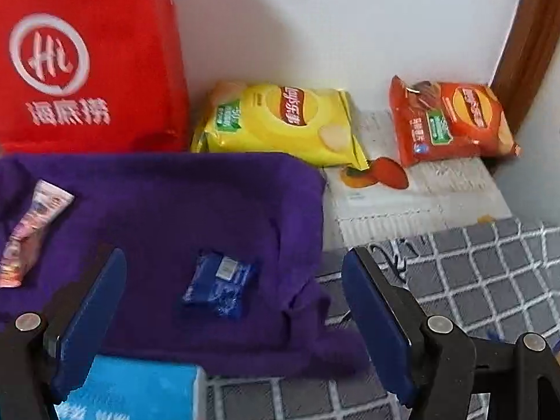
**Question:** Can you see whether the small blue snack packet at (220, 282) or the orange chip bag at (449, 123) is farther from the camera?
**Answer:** the orange chip bag

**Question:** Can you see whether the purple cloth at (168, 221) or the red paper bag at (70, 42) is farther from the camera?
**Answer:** the purple cloth

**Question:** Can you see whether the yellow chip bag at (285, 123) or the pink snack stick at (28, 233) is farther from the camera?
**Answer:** the yellow chip bag

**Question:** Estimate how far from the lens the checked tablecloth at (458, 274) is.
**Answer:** 0.275m

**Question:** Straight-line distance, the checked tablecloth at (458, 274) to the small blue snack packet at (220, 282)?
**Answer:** 0.222m

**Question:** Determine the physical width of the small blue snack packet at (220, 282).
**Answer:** 0.042m

